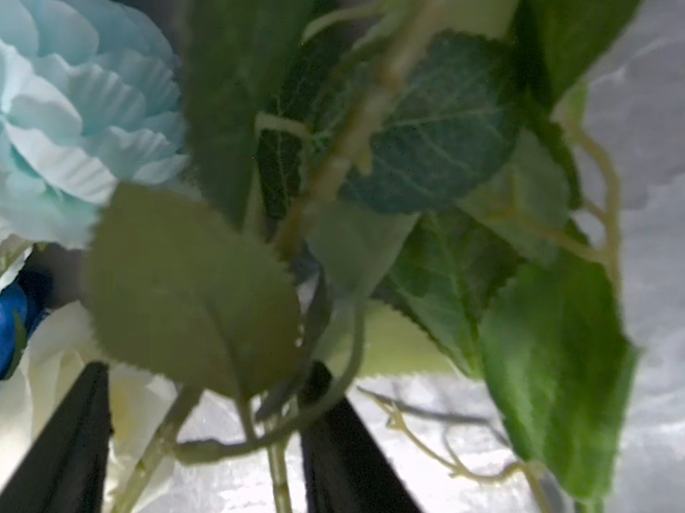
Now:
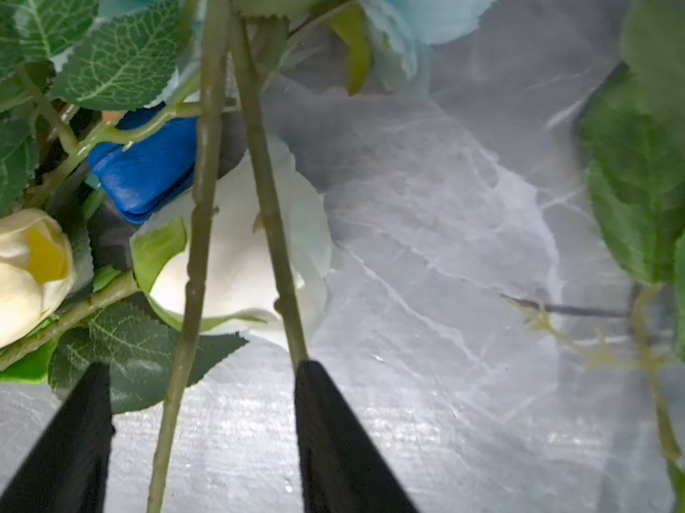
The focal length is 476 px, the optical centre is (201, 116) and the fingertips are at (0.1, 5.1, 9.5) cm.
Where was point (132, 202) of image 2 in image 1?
out of view
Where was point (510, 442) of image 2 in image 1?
out of view
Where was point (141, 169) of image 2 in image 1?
out of view
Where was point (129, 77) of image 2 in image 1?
out of view
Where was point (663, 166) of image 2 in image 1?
[458, 236]
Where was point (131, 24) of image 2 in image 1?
out of view
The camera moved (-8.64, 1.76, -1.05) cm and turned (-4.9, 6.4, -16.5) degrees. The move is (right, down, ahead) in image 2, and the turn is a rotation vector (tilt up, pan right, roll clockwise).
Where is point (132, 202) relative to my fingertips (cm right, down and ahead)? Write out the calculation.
Match in image 1: out of view, so can't triangulate
Estimated depth ~ 14.8 cm
Right of the camera ~ -2.2 cm
Down from the camera ~ 2.5 cm
From the fingertips = (right, down, depth) - fingertips = (-2.2, 2.5, 14.8) - (0.1, 5.1, 9.5) = (-2.3, -2.6, 5.3) cm
Between the fingers? no
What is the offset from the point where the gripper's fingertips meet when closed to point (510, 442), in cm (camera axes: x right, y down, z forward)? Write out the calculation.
Match in image 1: out of view, so can't triangulate
Estimated depth ~ 14.8 cm
Right of the camera ~ 9.6 cm
Down from the camera ~ 9.5 cm
From the fingertips = (right, down, depth) - fingertips = (9.6, 9.5, 14.8) - (0.1, 5.1, 9.5) = (9.5, 4.4, 5.3) cm
Between the fingers? no
